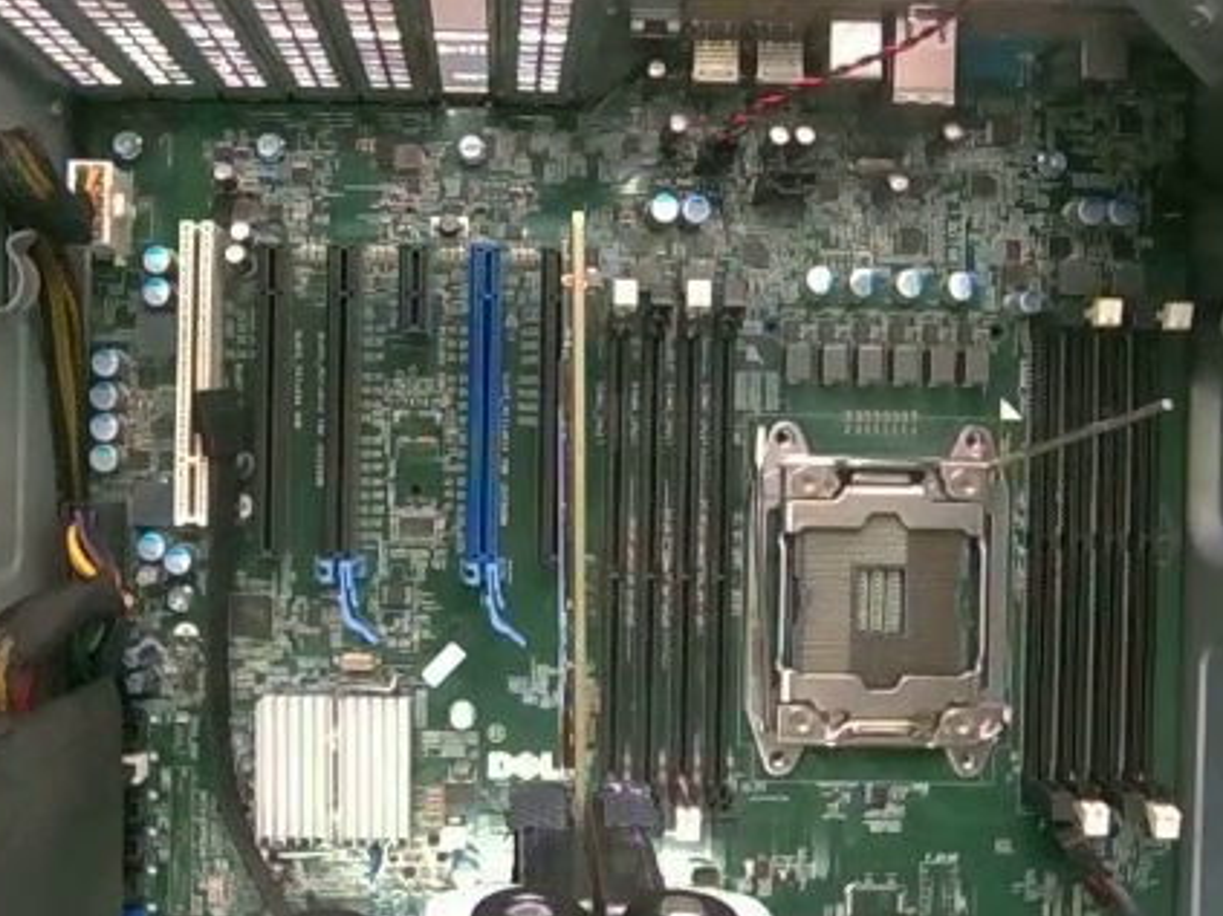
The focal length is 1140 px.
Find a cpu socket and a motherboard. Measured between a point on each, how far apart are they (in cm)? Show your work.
Cpu socket: at (877, 585), depth ≈ 33.1 cm
Motherboard: at (646, 391), depth ≈ 32.9 cm
Offset across the image ≈ 8.8 cm
Depth offset = 33.1 - 32.9 = 0.2 cm
Total distance = √(offset across the image² + depth offset²) = √(8.8² + 0.2²) = 8.8 cm
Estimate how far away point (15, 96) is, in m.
0.296
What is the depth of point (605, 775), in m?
0.329
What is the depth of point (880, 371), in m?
0.327
